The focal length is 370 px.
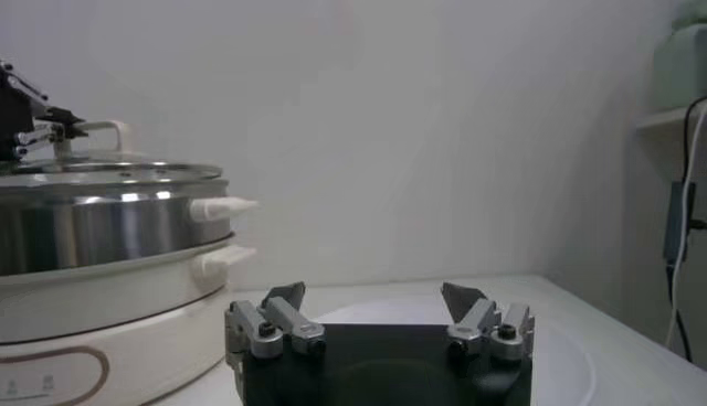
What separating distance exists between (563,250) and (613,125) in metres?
0.252

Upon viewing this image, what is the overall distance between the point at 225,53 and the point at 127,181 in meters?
0.501

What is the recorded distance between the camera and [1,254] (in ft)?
0.966

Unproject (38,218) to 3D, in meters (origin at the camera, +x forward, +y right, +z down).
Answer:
(0.301, -0.265, 0.010)

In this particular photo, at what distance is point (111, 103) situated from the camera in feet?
2.484

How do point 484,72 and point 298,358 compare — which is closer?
point 298,358

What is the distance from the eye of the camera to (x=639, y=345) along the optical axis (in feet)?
1.305

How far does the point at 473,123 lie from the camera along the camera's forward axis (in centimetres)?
69.9

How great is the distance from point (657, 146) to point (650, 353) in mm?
474

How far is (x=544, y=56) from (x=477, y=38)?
0.417ft

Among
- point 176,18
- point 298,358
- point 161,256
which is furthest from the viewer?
point 176,18

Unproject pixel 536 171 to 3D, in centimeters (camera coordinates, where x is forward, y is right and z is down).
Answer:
(69.8, 34.2, -6.8)

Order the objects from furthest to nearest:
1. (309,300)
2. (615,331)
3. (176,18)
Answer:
(176,18)
(309,300)
(615,331)

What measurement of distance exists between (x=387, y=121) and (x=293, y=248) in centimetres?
31.8

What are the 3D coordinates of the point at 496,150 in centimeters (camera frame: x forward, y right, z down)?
(70.1, 26.6, -10.9)

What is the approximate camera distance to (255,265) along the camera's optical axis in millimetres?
759

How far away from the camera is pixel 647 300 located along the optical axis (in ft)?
2.321

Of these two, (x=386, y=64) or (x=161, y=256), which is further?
(x=386, y=64)

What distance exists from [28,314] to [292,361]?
294mm

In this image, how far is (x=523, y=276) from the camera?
68.8 cm

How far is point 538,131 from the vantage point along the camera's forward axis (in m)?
0.690

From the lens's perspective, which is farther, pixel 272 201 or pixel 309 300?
pixel 272 201

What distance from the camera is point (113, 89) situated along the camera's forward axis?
75.5 centimetres
